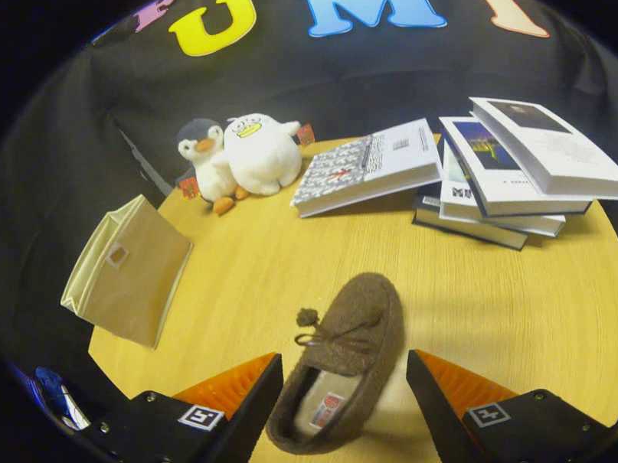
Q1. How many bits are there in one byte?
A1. Eight bits.

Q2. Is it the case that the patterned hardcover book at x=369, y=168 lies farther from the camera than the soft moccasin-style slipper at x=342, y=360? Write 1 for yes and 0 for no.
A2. 1

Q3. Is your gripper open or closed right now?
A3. My gripper is open.

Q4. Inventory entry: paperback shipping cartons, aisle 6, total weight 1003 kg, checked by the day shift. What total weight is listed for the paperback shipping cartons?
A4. The listed total weight is 1003 kg.

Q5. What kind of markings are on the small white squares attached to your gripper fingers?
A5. They have black-and-white square marker patterns, like printed tracking tags.

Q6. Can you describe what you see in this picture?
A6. I see a light wooden table holding a brown slipper, a cream box, two plush toys and several books, with my gripper in front and colorful letters on a dark backdrop behind.

